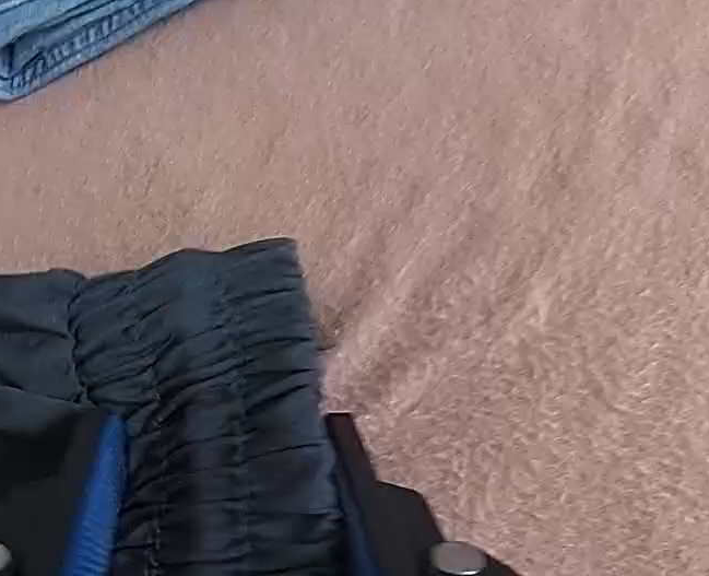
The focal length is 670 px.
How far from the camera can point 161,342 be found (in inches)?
4.77

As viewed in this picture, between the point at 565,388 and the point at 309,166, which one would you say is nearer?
the point at 565,388

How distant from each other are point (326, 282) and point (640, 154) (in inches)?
3.23

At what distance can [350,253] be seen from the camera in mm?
158

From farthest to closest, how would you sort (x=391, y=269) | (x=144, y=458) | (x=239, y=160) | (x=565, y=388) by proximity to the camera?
(x=239, y=160) → (x=391, y=269) → (x=565, y=388) → (x=144, y=458)

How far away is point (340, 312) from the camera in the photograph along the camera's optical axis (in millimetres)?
152

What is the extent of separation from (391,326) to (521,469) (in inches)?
1.67

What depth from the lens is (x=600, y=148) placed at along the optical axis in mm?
153

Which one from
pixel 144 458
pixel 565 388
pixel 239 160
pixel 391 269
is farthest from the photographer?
pixel 239 160

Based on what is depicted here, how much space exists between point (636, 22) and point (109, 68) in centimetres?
17.0

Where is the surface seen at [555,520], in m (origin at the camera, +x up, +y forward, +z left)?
(-0.044, 0.122, -0.040)

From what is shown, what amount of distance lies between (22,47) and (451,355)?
0.590ft

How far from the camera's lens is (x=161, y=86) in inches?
7.90

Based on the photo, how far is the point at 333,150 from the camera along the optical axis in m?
0.17

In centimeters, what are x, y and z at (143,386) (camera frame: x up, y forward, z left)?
(-1.8, 11.7, 3.8)

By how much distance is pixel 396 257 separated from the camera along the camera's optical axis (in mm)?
155

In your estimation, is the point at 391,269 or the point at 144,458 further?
the point at 391,269

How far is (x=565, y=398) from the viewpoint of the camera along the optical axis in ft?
0.43

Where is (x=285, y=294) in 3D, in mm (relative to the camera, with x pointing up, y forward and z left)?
(-1, 128, 13)

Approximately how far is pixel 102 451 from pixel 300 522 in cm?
3.4

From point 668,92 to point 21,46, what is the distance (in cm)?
20.8

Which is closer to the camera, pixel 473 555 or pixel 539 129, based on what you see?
pixel 473 555

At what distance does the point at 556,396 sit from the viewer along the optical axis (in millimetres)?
132
